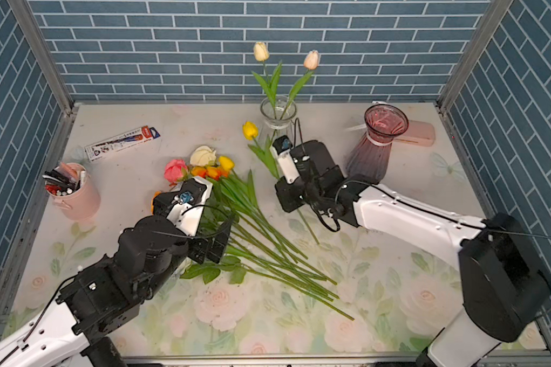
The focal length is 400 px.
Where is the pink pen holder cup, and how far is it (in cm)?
(72, 189), 89.6 cm
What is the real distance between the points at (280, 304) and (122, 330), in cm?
33.4
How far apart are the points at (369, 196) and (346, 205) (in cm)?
4.0
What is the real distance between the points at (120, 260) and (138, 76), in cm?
77.0
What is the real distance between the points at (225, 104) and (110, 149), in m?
0.373
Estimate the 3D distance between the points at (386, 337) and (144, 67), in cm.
92.0
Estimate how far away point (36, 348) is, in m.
0.467
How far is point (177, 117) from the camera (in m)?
1.210
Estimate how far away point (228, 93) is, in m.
1.252
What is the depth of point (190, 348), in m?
0.801
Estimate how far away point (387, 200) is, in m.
0.598
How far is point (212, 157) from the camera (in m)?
1.055
